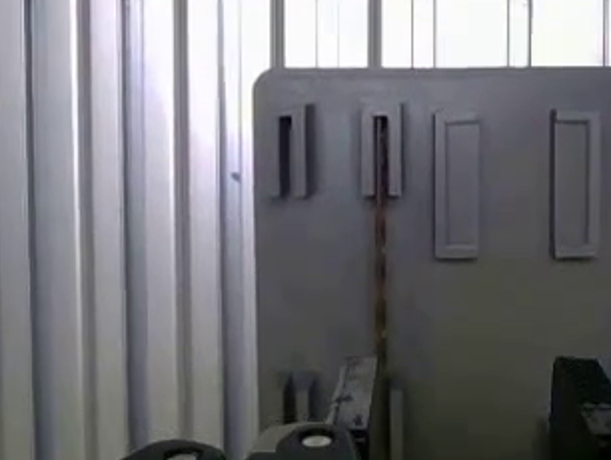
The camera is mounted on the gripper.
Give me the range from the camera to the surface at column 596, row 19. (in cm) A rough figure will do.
Somewhere near 30 cm.
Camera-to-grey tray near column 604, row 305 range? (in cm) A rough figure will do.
31 cm or so.
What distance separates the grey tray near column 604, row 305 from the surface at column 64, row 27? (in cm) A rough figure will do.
It comes to 25 cm.
